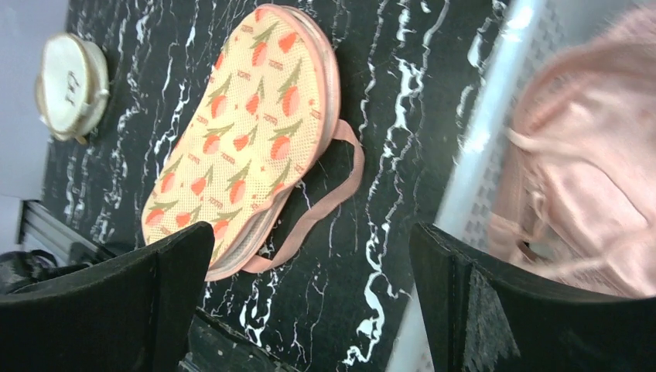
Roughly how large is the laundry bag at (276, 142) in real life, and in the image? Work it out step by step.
Physical span ≈ 27.8 cm
Opposite edges: (209, 280), (327, 41)
Apparent span = sqrt((327 - 209)^2 + (280 - 41)^2) = 267 px
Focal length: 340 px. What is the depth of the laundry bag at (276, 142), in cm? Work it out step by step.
Depth = focal length * physical span / apparent span = 340 * 27.8 / 267 = 35.4 cm
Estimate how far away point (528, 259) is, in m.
0.190
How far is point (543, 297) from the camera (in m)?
0.063
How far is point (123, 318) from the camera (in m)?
0.080
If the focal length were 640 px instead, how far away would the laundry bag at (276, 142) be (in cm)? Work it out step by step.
Depth = focal length * physical span / apparent span = 640 * 27.8 / 267 = 66.6 cm
